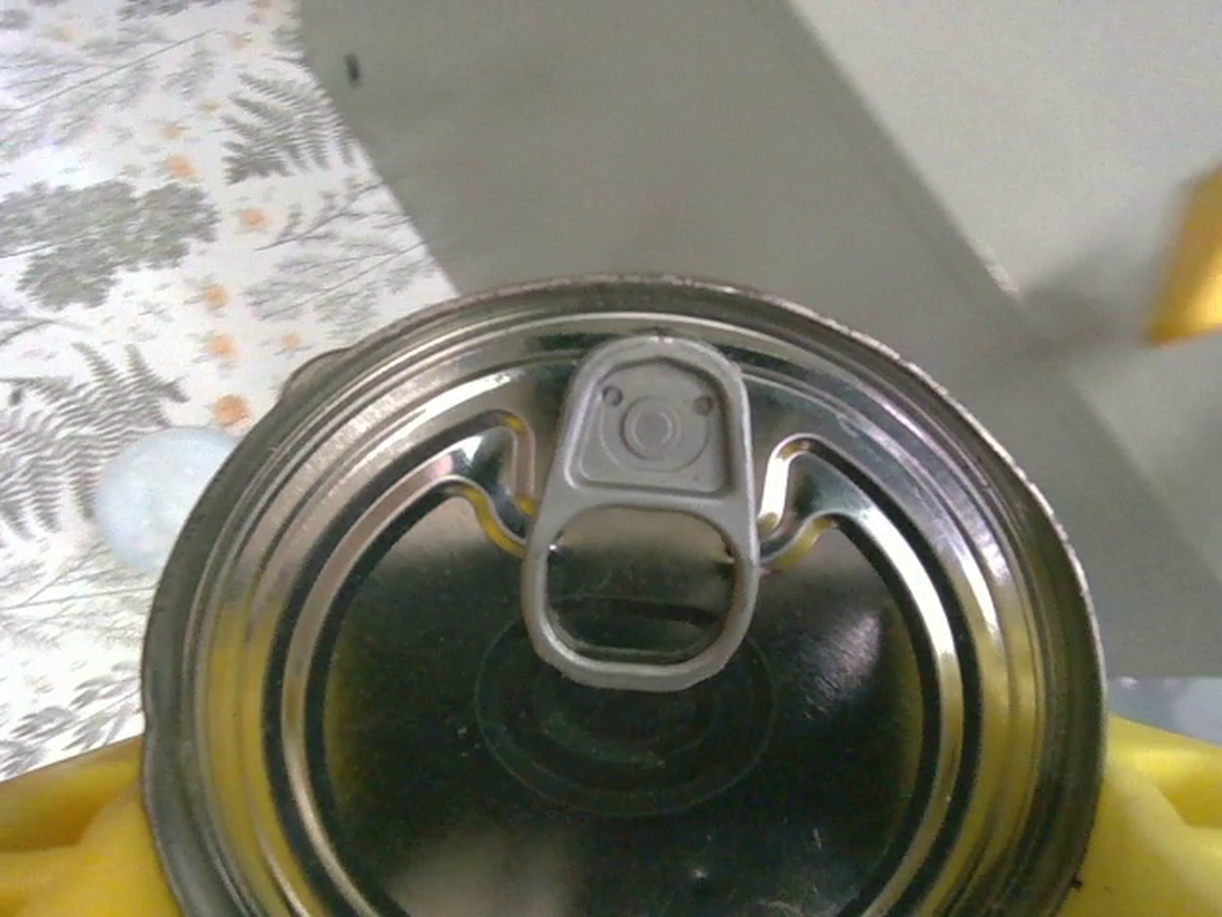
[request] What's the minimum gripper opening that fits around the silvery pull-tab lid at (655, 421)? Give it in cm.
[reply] Roughly 2.1 cm
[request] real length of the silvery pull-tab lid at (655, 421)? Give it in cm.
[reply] Roughly 3.5 cm
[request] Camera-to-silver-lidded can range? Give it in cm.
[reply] Roughly 7.4 cm
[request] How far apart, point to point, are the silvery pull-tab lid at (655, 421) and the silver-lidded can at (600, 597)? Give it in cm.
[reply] Roughly 1.8 cm
